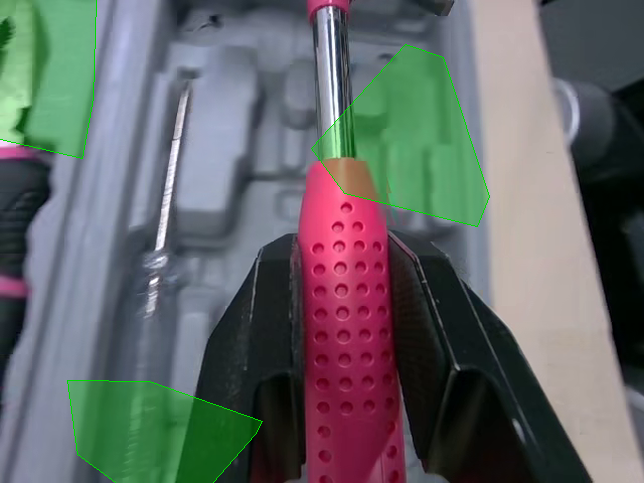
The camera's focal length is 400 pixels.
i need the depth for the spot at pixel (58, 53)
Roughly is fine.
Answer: about 15 cm
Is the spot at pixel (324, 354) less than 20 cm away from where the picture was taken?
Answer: yes
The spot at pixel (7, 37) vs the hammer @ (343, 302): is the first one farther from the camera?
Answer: yes
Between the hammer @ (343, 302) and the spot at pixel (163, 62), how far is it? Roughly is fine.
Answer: about 13 cm
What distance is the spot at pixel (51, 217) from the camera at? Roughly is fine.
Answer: about 13 cm
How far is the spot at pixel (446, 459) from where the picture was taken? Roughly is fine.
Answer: about 6 cm
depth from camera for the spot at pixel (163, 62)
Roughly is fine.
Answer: about 15 cm
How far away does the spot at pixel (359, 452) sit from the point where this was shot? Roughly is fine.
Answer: about 8 cm
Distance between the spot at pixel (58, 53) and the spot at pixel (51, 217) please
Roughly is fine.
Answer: about 7 cm
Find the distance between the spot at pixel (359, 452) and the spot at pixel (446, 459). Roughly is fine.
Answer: about 2 cm
